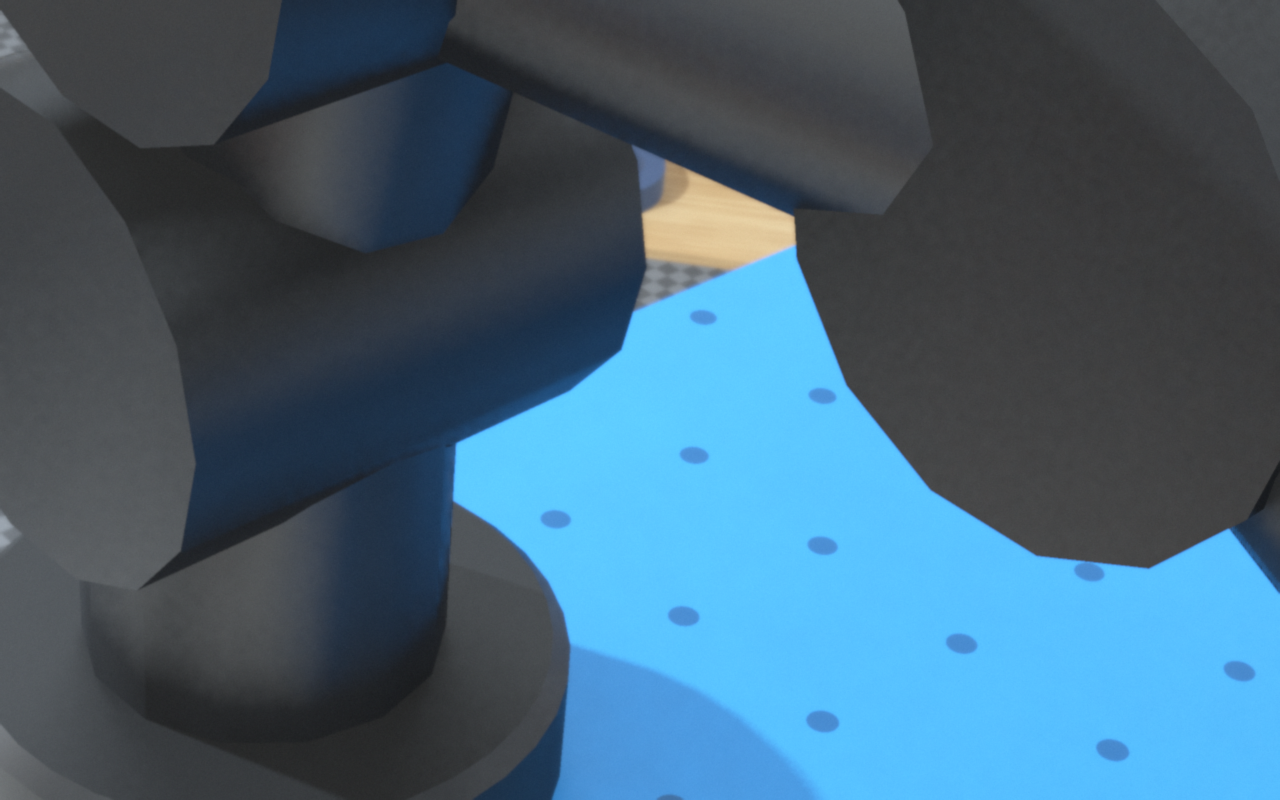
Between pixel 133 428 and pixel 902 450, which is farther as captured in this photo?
pixel 133 428

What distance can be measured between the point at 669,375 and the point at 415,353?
24.5cm

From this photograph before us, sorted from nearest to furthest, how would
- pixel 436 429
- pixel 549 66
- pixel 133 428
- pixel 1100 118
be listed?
1. pixel 1100 118
2. pixel 549 66
3. pixel 133 428
4. pixel 436 429

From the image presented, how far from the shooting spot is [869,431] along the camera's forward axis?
2.379 ft

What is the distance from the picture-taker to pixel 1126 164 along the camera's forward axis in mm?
390

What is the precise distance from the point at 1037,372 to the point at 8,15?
7.19 inches

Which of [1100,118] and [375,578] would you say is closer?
[1100,118]

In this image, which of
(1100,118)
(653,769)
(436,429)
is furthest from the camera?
(653,769)

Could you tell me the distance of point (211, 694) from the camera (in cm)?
54.6

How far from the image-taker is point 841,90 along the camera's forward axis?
417 mm

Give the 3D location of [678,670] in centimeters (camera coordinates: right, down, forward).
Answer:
(0.9, 6.2, 63.8)

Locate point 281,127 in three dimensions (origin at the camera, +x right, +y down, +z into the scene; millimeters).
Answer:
(-60, -46, 463)

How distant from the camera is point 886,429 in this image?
445 mm

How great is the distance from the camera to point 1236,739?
635 mm

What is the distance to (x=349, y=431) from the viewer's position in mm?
498

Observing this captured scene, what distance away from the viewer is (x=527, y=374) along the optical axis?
530mm

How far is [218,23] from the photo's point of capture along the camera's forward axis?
0.418 meters

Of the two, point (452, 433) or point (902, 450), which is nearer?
point (902, 450)

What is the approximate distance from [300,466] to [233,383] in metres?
0.028

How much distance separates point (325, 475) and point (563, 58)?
10.7 centimetres

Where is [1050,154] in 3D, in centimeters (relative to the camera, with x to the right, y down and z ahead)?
(5.9, -3.5, 39.9)

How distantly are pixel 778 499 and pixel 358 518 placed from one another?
0.622 feet

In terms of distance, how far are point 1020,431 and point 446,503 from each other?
0.168m
